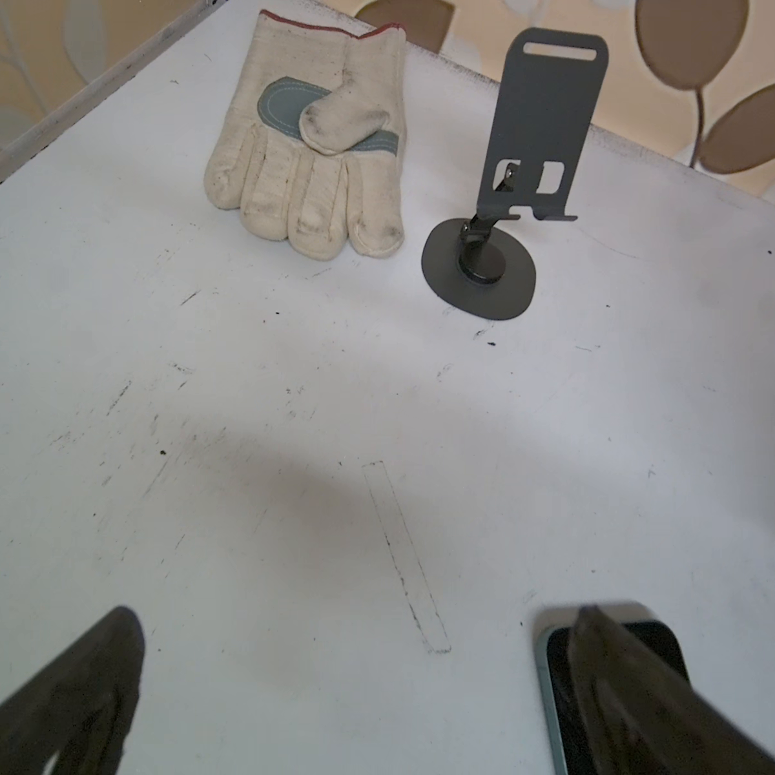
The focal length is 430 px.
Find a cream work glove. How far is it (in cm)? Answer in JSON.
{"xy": [306, 157], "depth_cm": 30.5}
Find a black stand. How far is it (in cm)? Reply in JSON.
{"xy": [478, 267], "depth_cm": 29.7}
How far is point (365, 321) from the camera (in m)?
0.271
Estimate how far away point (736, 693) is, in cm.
21.1
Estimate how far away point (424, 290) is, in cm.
29.0
